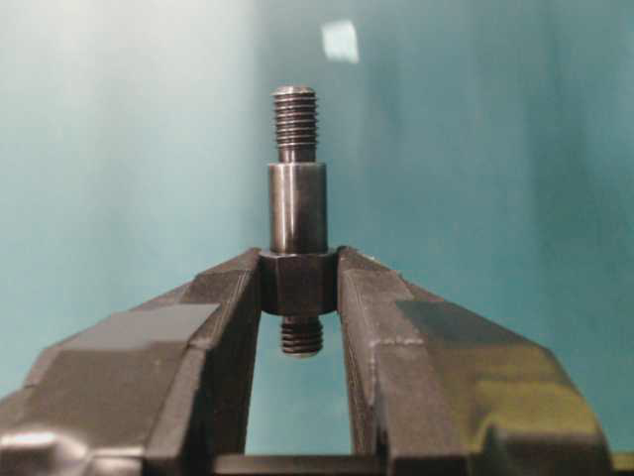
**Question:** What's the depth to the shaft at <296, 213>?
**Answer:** ~15.1 cm.

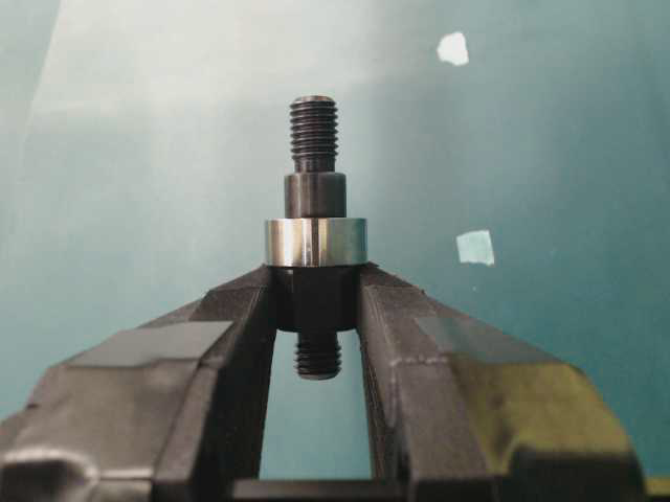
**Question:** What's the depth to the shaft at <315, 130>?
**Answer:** ~15.4 cm.

